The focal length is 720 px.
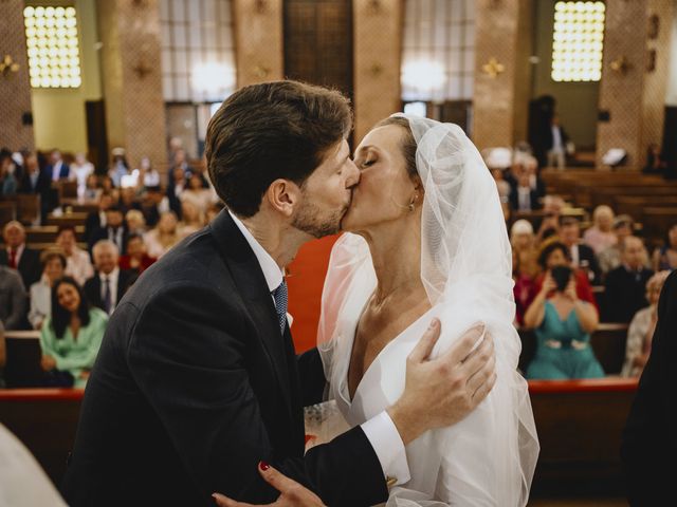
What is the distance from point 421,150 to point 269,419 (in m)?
0.90

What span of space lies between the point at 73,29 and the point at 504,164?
45.8ft

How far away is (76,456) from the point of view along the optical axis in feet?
5.71

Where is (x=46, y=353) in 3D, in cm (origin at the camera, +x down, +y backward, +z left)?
(75, -545, 220)

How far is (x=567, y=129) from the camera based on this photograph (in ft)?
81.6

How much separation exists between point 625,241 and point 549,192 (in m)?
7.42

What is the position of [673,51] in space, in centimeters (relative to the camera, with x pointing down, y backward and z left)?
(-471, -1683, -778)

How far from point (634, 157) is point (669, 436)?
1797 centimetres

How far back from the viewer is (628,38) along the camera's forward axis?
58.0 feet

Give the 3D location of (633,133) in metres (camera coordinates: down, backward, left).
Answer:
(-3.02, -18.25, -7.42)

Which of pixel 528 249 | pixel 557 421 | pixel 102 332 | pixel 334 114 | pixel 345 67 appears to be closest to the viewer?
pixel 334 114

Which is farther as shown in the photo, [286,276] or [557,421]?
[557,421]

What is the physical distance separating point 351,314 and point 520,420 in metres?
0.68

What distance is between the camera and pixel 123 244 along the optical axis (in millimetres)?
8797

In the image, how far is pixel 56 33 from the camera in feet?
72.9

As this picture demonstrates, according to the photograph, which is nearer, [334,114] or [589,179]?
[334,114]

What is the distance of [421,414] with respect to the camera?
1763 millimetres

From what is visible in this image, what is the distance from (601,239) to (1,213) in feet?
29.8

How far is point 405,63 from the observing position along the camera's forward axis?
1958 cm

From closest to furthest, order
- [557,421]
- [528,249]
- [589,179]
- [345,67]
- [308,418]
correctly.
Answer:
[308,418]
[557,421]
[528,249]
[589,179]
[345,67]

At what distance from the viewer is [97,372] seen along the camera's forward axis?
1.70 meters

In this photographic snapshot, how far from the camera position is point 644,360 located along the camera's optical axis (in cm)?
538

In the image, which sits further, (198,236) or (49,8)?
(49,8)
